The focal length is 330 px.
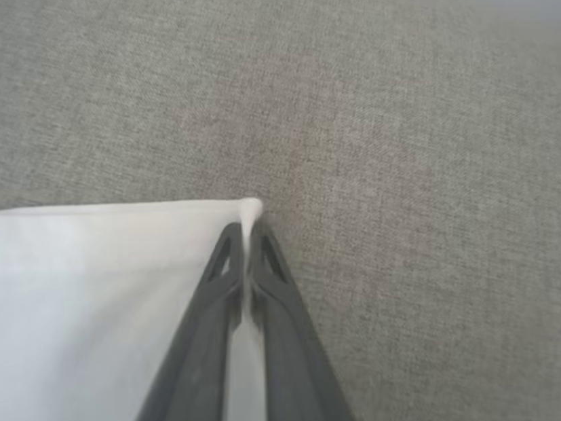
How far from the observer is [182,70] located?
0.109m

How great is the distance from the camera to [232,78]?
0.110m

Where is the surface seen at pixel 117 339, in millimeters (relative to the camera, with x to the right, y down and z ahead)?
(-43, 34, 84)

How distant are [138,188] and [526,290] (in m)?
0.118

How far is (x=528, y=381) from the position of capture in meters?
0.094

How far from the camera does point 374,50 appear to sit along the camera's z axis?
4.72 inches

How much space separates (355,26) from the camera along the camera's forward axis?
0.123m

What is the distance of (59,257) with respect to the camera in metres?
0.090

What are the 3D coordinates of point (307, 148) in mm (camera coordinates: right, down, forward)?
(8, -19, 105)

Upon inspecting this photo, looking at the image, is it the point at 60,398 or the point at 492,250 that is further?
the point at 492,250

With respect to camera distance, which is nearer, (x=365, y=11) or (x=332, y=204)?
(x=332, y=204)

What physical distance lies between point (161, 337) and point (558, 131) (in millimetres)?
144

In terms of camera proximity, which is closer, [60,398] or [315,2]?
[60,398]

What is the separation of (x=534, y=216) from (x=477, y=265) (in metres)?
0.026

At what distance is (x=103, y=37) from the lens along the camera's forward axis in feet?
0.360

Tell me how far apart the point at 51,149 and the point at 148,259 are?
0.149 ft

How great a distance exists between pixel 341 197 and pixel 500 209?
5.0 cm

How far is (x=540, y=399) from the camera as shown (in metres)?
0.093

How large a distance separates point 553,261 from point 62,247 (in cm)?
14.6

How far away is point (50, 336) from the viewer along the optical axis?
84 millimetres

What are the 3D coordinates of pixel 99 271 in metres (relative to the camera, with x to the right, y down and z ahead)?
(-0.051, 0.017, 0.090)
